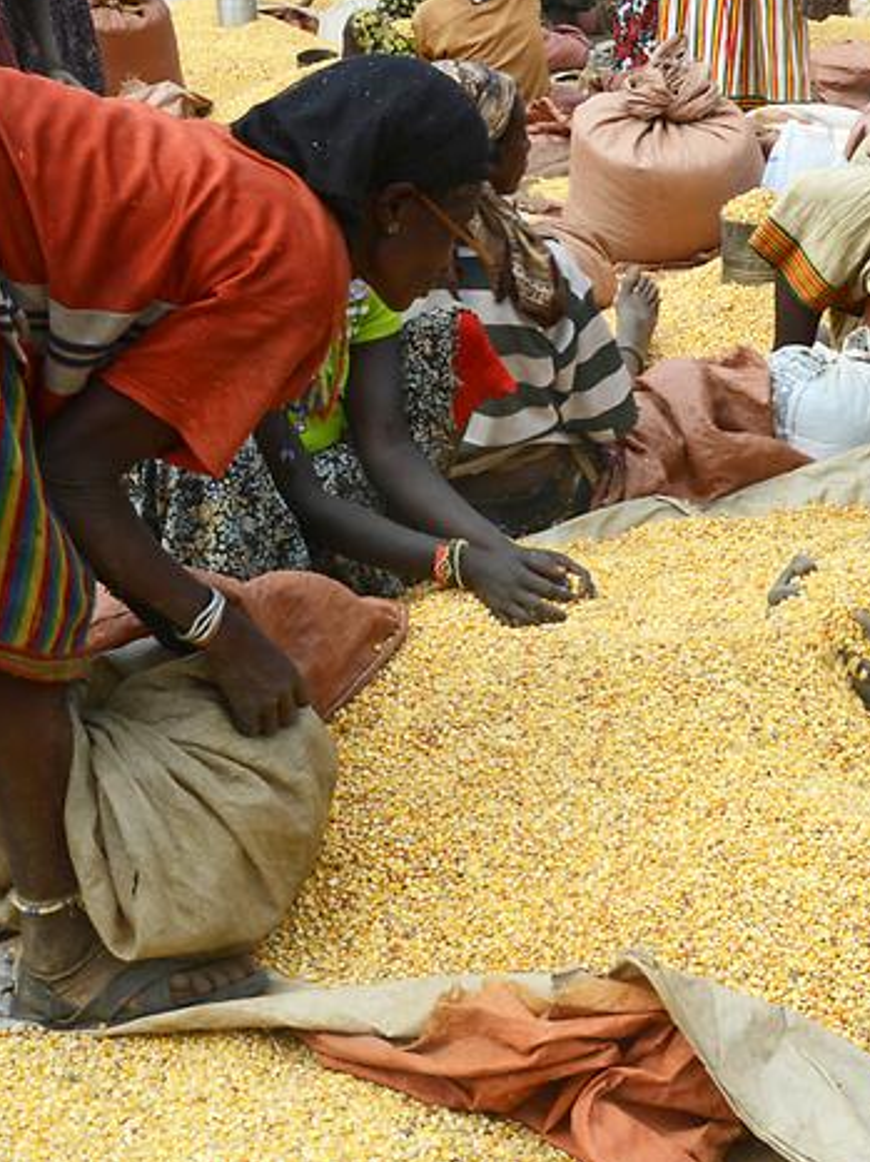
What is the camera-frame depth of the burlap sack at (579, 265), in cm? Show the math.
Edges: (535, 219), (611, 308)
Physical size across the view ≈ 30.0 cm
Apparent size = √((611 - 535)² + (308 - 219)²) = 117 px
Focal length ≈ 1930 px
Depth = focal length × physical size / apparent size = 1930 × 30.0 / 117 = 494.9 cm
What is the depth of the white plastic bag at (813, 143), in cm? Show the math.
Edges: (752, 117), (861, 117)
Physical size across the view ≈ 32.0 cm
Apparent size = 861 - 752 = 109 px
Depth = focal length × physical size / apparent size = 1930 × 32.0 / 109 = 566.6 cm
